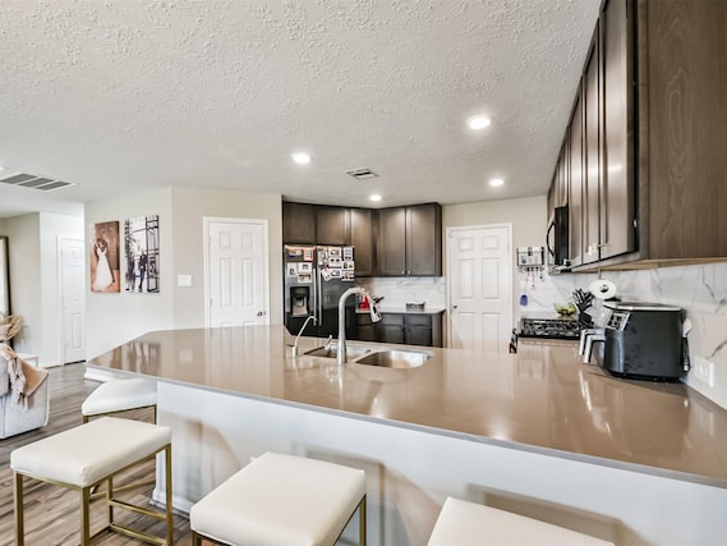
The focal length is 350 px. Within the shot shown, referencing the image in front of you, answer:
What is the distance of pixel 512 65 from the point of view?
1656 mm

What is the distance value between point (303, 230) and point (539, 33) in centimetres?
356

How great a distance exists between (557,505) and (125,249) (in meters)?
4.89

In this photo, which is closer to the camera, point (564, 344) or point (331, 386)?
point (331, 386)

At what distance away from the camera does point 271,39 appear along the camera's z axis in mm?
1508

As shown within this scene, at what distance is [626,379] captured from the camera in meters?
1.35

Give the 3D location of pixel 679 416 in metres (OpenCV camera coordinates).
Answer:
(0.94, 0.43, 1.01)

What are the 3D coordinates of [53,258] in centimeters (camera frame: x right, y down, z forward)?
(-463, -21, 554)

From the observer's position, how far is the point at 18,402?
9.95ft

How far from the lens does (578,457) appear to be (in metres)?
0.83

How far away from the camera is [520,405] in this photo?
44.8 inches

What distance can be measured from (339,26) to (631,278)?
2.02 meters

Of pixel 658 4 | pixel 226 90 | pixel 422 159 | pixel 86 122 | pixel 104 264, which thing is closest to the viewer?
pixel 658 4

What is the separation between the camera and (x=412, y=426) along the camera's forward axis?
1026 millimetres

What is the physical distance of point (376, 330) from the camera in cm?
491

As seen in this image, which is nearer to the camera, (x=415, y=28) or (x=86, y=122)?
(x=415, y=28)

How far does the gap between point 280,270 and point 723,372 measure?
392 cm

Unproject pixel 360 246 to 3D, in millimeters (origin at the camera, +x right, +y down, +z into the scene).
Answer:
(-24, -377, 5004)

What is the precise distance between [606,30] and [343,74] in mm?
1107

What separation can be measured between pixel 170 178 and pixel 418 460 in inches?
138

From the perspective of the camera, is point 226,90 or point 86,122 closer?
point 226,90

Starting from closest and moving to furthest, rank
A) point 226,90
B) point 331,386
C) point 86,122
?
point 331,386 → point 226,90 → point 86,122

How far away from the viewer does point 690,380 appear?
4.02ft
